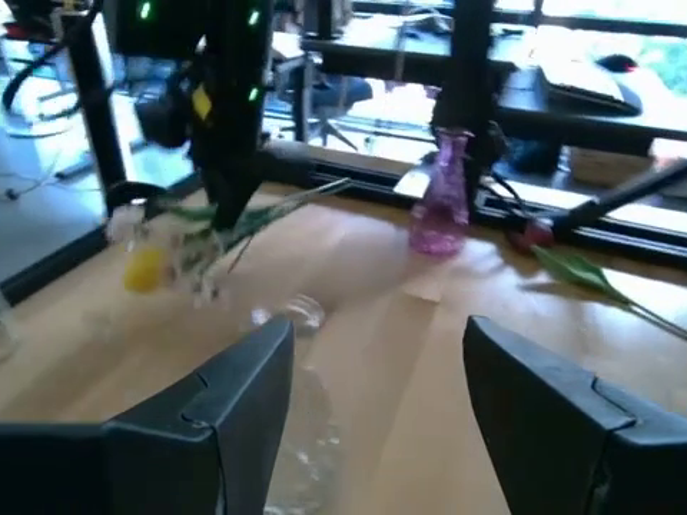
[request] I want to know how far pixel (244, 454) is from the camera.
Options: 117 mm | 72 mm | 45 mm | 188 mm
[reply] 72 mm
[request] Range to pixel (460, 457)?
Options: 788 mm | 340 mm | 517 mm
[reply] 340 mm
[request] Let me check the distance from pixel (155, 361) to pixel (10, 335).
Options: 68 mm | 135 mm
[reply] 135 mm
[request] I want to know how far pixel (59, 282) is from the camera.
Options: 282 mm | 487 mm
[reply] 487 mm
[request] So how far away from us is pixel (155, 361) in this picture?
Options: 401 mm | 826 mm | 1702 mm | 195 mm
[reply] 401 mm
[request] Which is nearer in depth, pixel (527, 401) or pixel (10, 335)?
Options: pixel (10, 335) | pixel (527, 401)
[reply] pixel (527, 401)
[request] Distance, pixel (244, 454) to pixel (59, 282)?
Options: 506 mm | 80 mm | 148 mm | 273 mm
[reply] 506 mm
